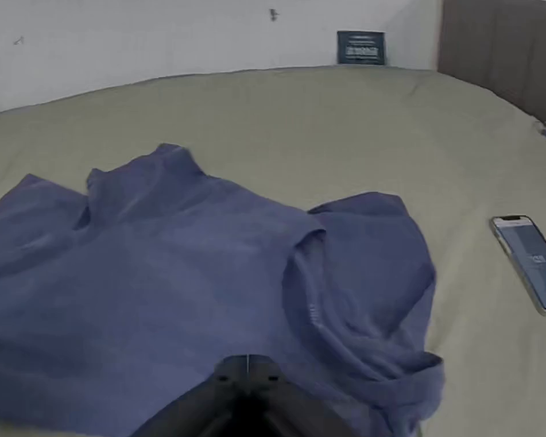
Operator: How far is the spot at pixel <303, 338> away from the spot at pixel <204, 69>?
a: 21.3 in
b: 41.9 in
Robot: b
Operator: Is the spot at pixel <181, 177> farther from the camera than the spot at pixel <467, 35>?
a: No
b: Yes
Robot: a
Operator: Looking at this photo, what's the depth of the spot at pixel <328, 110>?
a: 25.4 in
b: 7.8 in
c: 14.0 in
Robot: a
